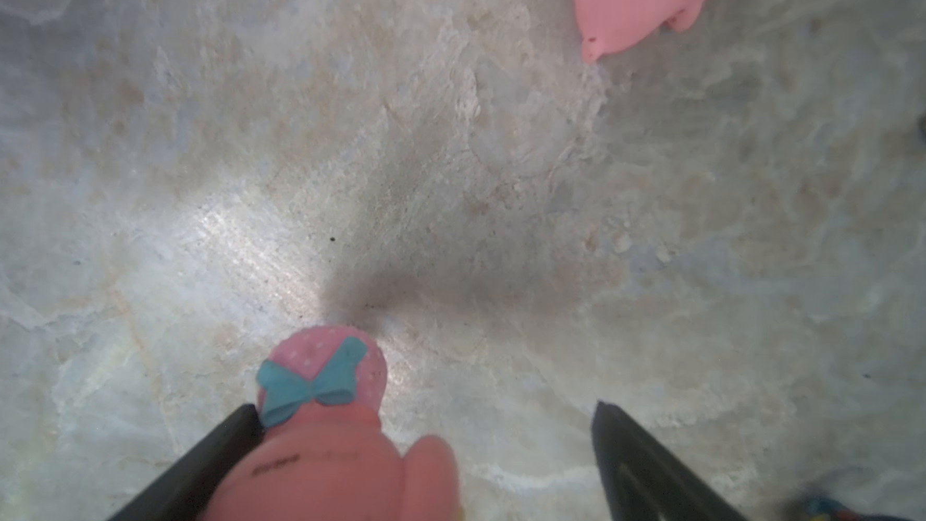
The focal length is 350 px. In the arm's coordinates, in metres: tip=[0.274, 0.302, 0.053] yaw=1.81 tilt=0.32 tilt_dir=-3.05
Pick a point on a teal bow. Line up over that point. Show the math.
Teal bow: pixel (340, 383)
Where the gripper would land: (435, 423)
Offset right in the image ≈ -0.024 m
Offset up in the image ≈ 0.015 m
Image right, in the arm's axes = (cos(yaw), sin(yaw)) = (cos(1.81), sin(1.81)) = (-0.237, 0.972)
Image up, in the arm's axes = (-sin(yaw), cos(yaw)) = (-0.972, -0.237)
Move = offset right × image right + offset up × image up = -0.024 × (-0.237, 0.972) + 0.015 × (-0.972, -0.237) = (-0.009, -0.027) m
Target = tip + move = (0.274, 0.302) + (-0.009, -0.027) = (0.265, 0.275) m
Distance to move = √((-0.009)² + (-0.027)²) = 0.028 m
Lined up before moving (within 0.02 m)? 0.028 ≥ 0.02, so no
